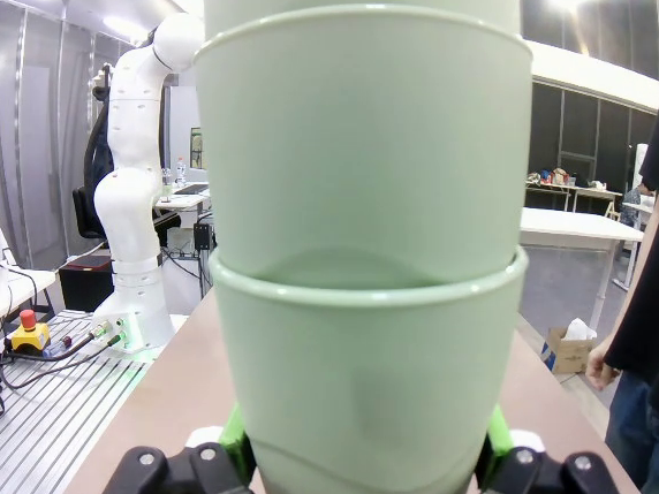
What's the camera's distance to the point at column 69, row 356, in mm? Answer: 750
If I'm looking through this camera, how far away is the point at column 406, row 279, in mm? Answer: 69
Which is the more distant of the point at column 360, row 326 and the point at column 70, row 176? Answer: point at column 70, row 176
depth from camera for the point at column 13, row 425
Report lengths in mm. Answer: 544
